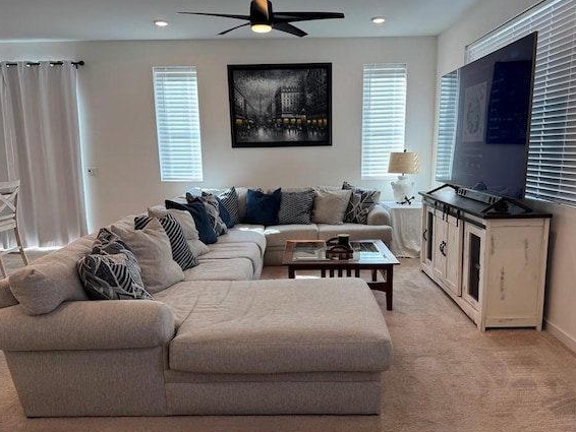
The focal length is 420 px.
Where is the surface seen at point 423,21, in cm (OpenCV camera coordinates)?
(146, -208, 451)

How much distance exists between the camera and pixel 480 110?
325 centimetres

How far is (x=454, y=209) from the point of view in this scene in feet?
11.0

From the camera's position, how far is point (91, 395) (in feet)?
6.58

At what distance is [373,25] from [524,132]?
2.60 meters

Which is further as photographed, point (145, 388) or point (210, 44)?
point (210, 44)

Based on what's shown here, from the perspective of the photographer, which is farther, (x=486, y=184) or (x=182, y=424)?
(x=486, y=184)

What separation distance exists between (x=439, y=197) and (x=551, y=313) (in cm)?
134

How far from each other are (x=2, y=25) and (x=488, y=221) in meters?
5.11

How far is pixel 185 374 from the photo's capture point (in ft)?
6.44

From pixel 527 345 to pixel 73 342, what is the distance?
2.65 m

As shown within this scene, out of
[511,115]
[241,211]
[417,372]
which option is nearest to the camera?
[417,372]

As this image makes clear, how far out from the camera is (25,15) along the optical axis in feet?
13.7

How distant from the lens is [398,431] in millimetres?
1865

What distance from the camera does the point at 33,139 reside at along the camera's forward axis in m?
5.41

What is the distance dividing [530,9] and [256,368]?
10.2ft

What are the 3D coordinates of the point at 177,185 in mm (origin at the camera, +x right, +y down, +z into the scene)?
(-1448, -399, 5537)

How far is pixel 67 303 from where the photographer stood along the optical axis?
1984 millimetres

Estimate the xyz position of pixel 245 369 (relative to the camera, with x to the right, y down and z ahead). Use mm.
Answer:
(-190, 693, 1873)

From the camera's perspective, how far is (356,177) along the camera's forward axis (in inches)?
214

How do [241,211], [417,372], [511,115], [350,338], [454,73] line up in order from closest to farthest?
[350,338] → [417,372] → [511,115] → [454,73] → [241,211]

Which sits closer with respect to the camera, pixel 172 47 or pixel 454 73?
pixel 454 73

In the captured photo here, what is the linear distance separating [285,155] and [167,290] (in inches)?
125
